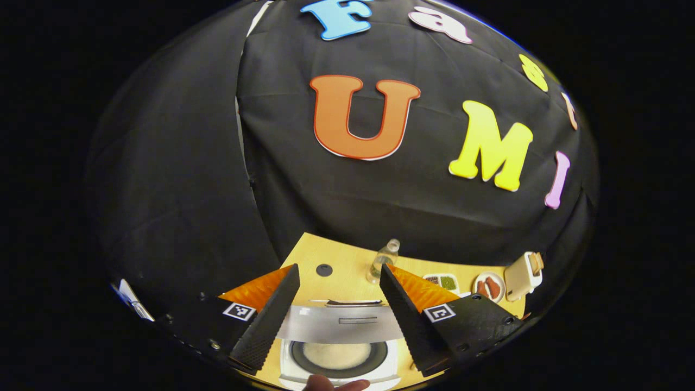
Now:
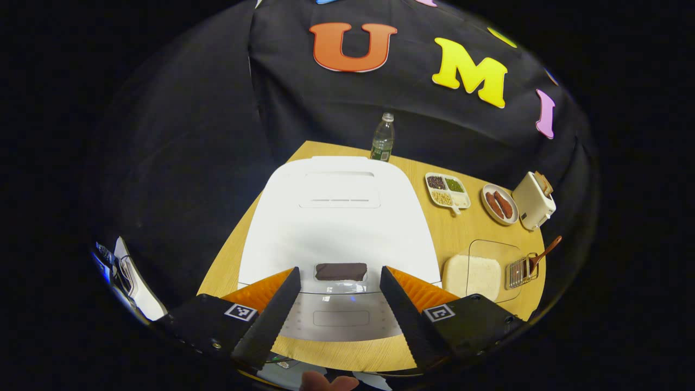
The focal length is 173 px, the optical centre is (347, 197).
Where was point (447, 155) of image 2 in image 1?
[448, 245]
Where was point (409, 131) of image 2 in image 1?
[414, 230]
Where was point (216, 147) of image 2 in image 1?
[210, 228]
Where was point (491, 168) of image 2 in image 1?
[491, 250]
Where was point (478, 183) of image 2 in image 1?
[472, 274]
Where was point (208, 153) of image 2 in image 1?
[203, 234]
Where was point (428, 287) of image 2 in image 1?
on the gripper
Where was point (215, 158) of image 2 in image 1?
[210, 238]
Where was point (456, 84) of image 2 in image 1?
[473, 173]
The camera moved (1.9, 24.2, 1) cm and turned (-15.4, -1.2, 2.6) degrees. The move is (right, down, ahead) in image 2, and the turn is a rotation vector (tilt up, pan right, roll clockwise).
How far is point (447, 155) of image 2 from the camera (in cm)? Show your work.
Same point in image 1: (448, 245)
Lens distortion: too large to triangulate
Depth ≈ 62.3 cm
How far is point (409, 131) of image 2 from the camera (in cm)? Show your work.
Same point in image 1: (414, 230)
Lens distortion: too large to triangulate
Depth ≈ 59.1 cm
